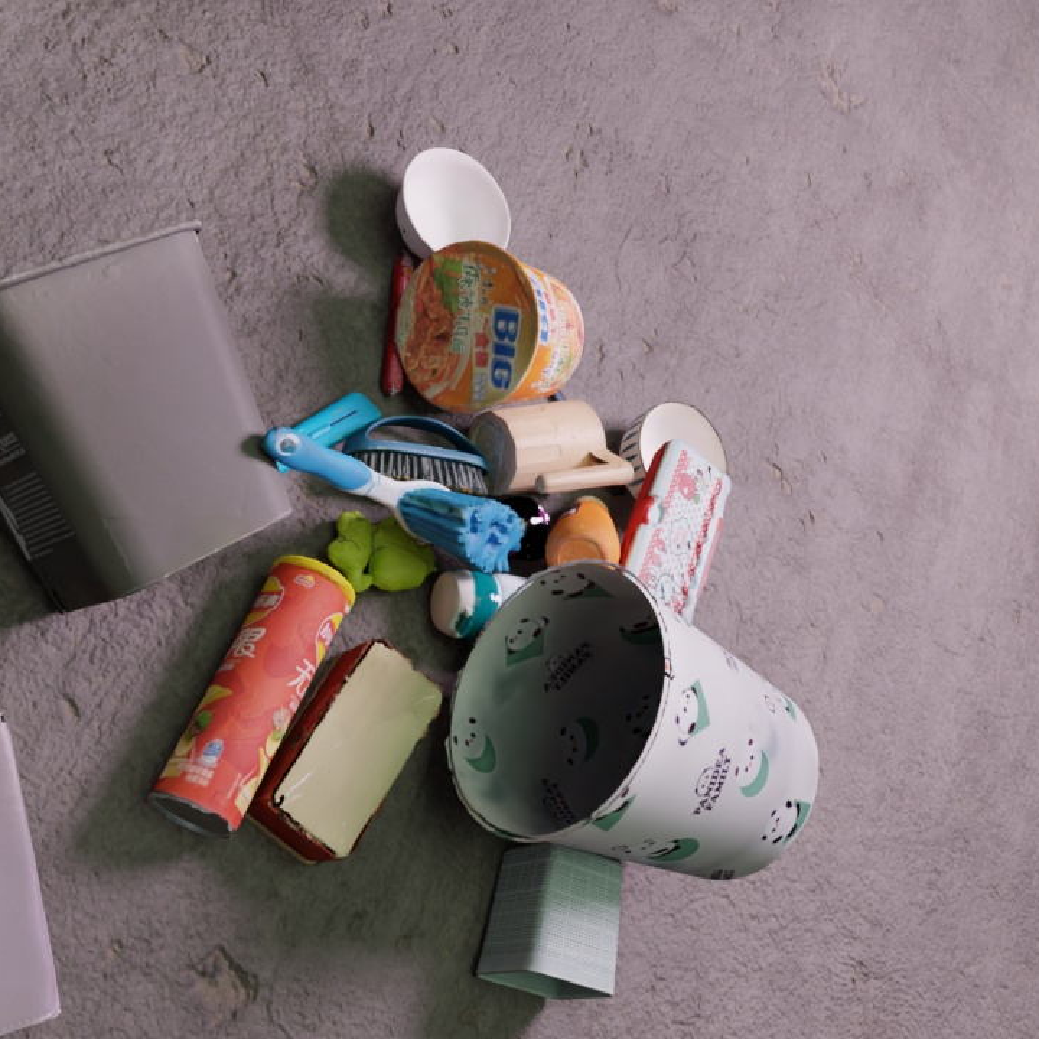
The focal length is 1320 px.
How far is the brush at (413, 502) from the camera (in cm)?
104.5
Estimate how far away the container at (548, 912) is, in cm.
111.1
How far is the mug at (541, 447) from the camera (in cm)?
121.7
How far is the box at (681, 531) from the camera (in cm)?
122.5
